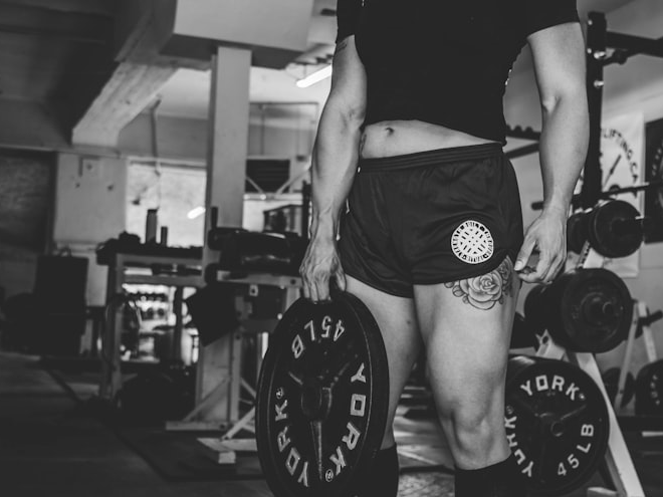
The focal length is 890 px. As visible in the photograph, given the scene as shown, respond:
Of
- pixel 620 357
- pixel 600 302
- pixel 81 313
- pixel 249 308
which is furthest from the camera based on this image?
pixel 81 313

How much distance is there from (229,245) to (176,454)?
2.91 ft

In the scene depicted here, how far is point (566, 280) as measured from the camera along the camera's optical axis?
2.65 m

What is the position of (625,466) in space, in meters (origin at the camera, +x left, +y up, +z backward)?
(-0.92, -0.68, -2.75)

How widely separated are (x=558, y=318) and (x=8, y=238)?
12.5 meters

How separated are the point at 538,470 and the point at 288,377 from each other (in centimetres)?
135

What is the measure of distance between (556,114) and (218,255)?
12.2 feet

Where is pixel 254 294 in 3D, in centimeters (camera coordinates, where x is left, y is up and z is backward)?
(34, -21, -401)

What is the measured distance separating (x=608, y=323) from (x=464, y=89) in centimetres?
159

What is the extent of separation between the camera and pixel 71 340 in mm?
9594

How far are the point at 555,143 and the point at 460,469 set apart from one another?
48cm

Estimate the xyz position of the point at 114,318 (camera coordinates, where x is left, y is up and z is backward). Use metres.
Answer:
(1.22, -0.40, -5.13)

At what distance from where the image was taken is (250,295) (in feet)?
13.2

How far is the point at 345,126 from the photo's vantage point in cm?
143

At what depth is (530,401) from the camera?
8.23ft

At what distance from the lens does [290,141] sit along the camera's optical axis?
12.2m

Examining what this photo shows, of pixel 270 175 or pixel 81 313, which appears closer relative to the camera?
pixel 81 313

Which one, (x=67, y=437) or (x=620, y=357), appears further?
(x=620, y=357)

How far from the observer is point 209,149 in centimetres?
510

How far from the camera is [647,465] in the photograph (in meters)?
3.83

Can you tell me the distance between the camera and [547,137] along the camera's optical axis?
126 centimetres

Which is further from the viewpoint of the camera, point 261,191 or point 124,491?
point 261,191

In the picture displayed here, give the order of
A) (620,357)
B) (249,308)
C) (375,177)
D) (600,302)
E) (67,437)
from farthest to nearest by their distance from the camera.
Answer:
(620,357)
(249,308)
(67,437)
(600,302)
(375,177)
